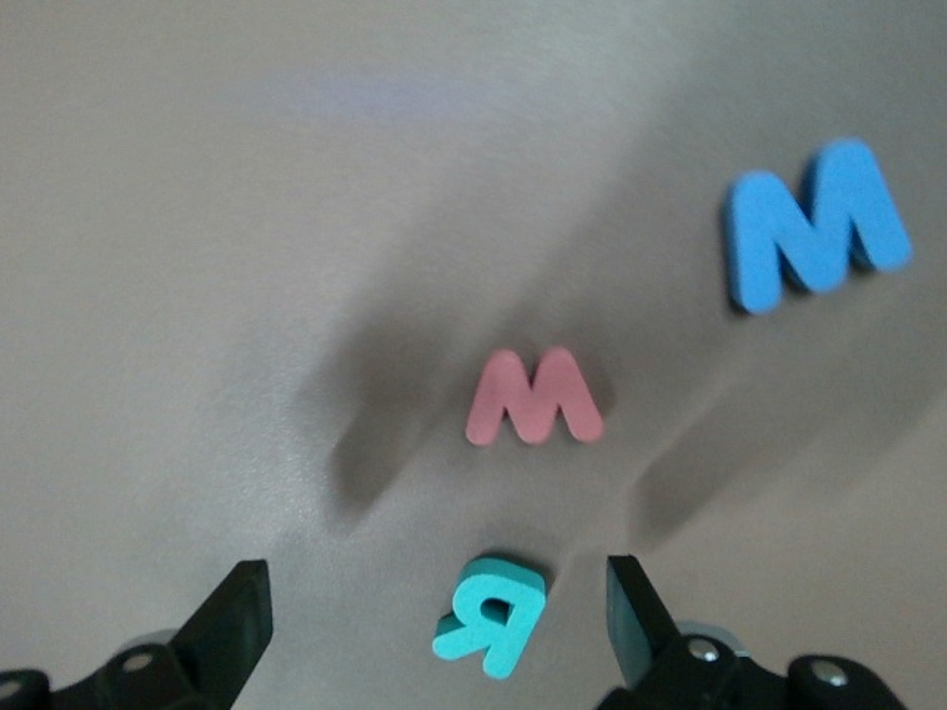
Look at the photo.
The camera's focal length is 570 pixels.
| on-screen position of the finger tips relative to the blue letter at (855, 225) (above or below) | Below |
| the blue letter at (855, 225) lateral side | Right |
